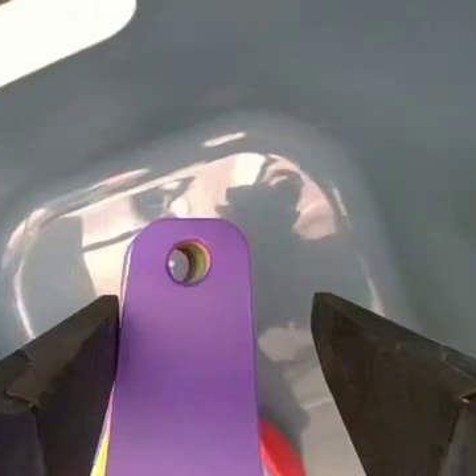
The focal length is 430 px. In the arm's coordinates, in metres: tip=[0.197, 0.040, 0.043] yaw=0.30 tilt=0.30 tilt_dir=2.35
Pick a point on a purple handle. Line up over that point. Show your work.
Purple handle: pixel (187, 349)
Spot straight below the gripper: (216, 316)
Gap right in the image ≈ -0.006 m
Gap up in the image ≈ -0.006 m
Image right, in the arm's axes = (cos(yaw), sin(yaw)) = (cos(0.30), sin(0.30)) = (0.955, 0.296)
Image up, in the arm's axes = (-sin(yaw), cos(yaw)) = (-0.296, 0.955)
Move = gap right × image right + gap up × image up = -0.006 × (0.955, 0.296) + (-0.006) × (-0.296, 0.955) = (-0.004, -0.008) m
Goal = tip + move = (0.197, 0.040) + (-0.004, -0.008) = (0.193, 0.032) m
Length of the move = √((-0.004)² + (-0.008)²) = 0.009 m
Lined up already (within 0.02 m)? 0.009 < 0.02, so yes
